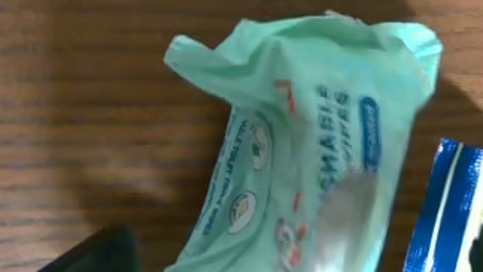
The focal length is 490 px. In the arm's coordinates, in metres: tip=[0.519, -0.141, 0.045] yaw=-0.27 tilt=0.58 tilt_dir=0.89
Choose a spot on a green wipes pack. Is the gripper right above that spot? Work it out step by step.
Green wipes pack: pixel (297, 169)
Spot straight below the gripper: (294, 250)
Error right in the image ~ 0.001 m
Error up in the image ~ 0.016 m
Image right, in the arm's axes = (cos(yaw), sin(yaw)) = (cos(-0.27), sin(-0.27)) = (0.964, -0.267)
Image up, in the arm's axes = (-sin(yaw), cos(yaw)) = (0.267, 0.964)
Move = error right * image right + error up * image up = 0.001 * (0.964, -0.267) + 0.016 * (0.267, 0.964) = (0.005, 0.015) m
Target = tip + move = (0.519, -0.141) + (0.005, 0.015) = (0.524, -0.126) m
Length of the move = sqrt(0.005**2 + 0.015**2) = 0.016 m
Lined up (within 0.02 m)? 0.016 < 0.02, so yes
